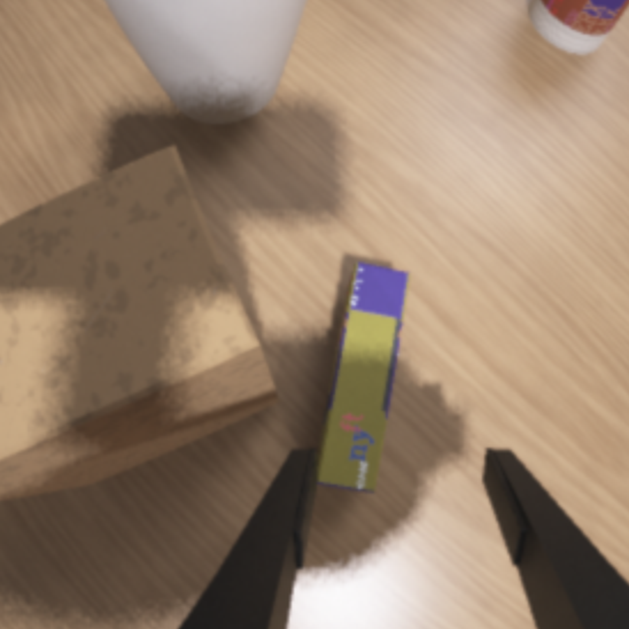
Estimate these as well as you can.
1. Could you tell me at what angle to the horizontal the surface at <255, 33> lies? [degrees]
82 degrees
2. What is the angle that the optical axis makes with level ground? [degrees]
77 degrees
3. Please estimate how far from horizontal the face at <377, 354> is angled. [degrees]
0 degrees
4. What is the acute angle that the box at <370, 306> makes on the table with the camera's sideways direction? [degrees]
79 degrees
